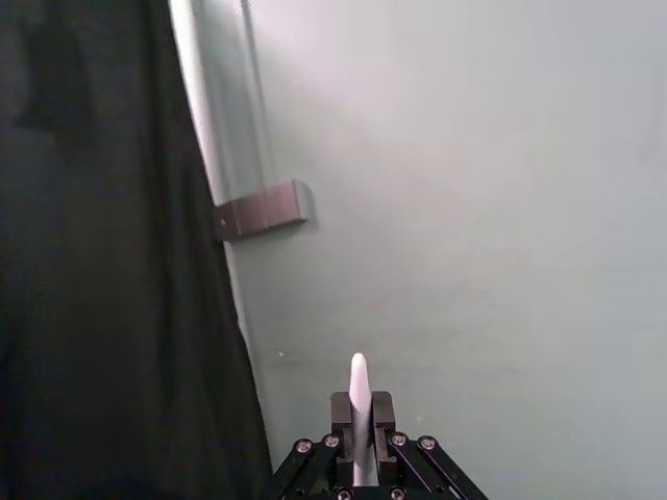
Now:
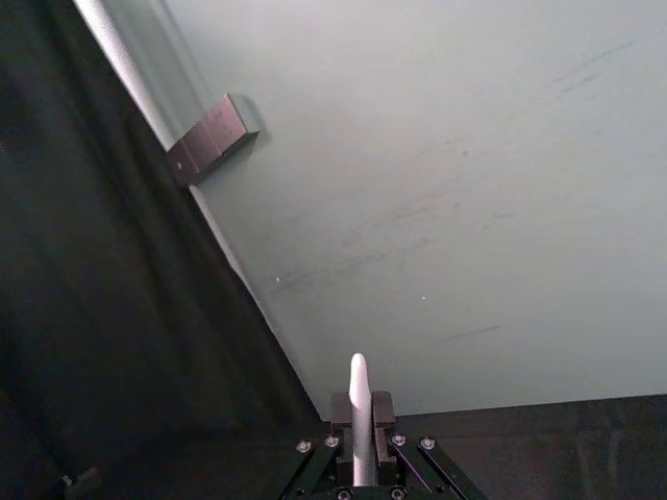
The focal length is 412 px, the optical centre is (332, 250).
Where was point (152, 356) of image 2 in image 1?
[138, 397]
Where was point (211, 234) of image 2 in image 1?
[230, 292]
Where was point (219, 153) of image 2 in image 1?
[266, 226]
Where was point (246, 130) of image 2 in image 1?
[298, 215]
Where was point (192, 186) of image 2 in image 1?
[226, 243]
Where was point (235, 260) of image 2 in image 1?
[244, 323]
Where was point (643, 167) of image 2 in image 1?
[649, 371]
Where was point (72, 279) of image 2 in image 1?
[90, 302]
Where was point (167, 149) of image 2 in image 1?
[216, 205]
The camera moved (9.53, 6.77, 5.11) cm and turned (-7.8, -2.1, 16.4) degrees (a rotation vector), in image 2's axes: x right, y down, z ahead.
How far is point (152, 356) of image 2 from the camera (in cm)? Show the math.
In image 1: (138, 397)
Lens distortion: small
Without the rotation = (138, 397) rotated by (7.8, 2.1, -16.4) degrees = (203, 379)
Shift in x = 203 - 152 = 51 px
Pixels from centre = 203 - 332 = -129 px
Depth = (focal length × move right - pixels from centre × move ahead) / shift = (412 × 9.53 - (-129) × 5.11) / 51 = (3926.36 - (-659.19)) / 51 = 4585.55 / 51 = 89.9 cm
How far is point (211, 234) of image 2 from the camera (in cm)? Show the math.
In image 1: (230, 292)
Lens distortion: small
Without the rotation = (230, 292) rotated by (7.8, 2.1, -16.4) degrees = (254, 261)
Shift in x = 254 - 211 = 43 px
Pixels from centre = 254 - 332 = -78 px
Depth = (focal length × move right - pixels from centre × move ahead) / shift = (412 × 9.53 - (-78) × 5.11) / 43 = (3926.36 - (-398.58)) / 43 = 4324.94 / 43 = 100.6 cm
